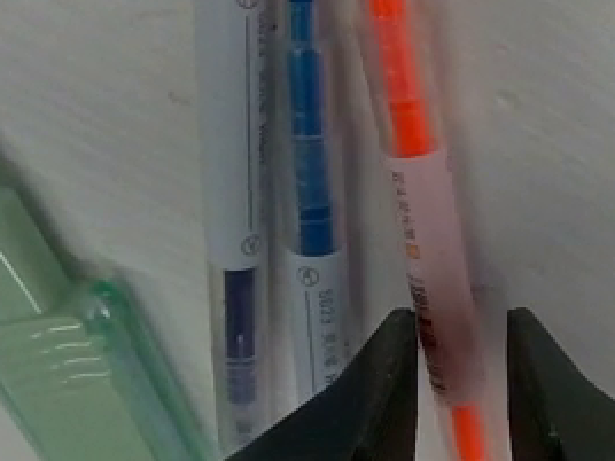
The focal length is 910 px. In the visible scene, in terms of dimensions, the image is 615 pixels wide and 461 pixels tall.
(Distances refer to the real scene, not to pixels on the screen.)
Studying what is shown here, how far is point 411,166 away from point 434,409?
0.167 ft

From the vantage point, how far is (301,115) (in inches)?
5.31

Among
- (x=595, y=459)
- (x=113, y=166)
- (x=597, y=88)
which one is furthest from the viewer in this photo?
(x=113, y=166)

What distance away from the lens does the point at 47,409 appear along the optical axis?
167 millimetres

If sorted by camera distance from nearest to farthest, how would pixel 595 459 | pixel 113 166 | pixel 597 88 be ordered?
1. pixel 595 459
2. pixel 597 88
3. pixel 113 166

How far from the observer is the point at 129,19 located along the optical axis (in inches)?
5.37

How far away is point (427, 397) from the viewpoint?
164 millimetres

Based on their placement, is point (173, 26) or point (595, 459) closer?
point (595, 459)

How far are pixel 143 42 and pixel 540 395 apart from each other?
0.251 ft

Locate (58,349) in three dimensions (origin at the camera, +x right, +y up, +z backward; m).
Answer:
(-0.041, -0.020, -0.160)

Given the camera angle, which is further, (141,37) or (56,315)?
(56,315)

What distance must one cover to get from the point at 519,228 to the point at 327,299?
3.4 centimetres

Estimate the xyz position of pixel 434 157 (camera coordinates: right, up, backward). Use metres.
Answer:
(0.019, 0.011, -0.135)

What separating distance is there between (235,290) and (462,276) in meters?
0.04

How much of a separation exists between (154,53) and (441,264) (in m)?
0.05

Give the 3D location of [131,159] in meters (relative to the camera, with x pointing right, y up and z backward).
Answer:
(-0.027, 0.011, -0.148)

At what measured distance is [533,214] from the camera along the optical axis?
0.14m

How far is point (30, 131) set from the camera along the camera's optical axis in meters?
0.15

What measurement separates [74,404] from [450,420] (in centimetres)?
6.5

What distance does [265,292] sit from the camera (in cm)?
15.5

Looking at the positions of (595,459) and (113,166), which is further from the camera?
(113,166)

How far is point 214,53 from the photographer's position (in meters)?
0.13

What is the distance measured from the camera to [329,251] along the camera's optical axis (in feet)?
0.48
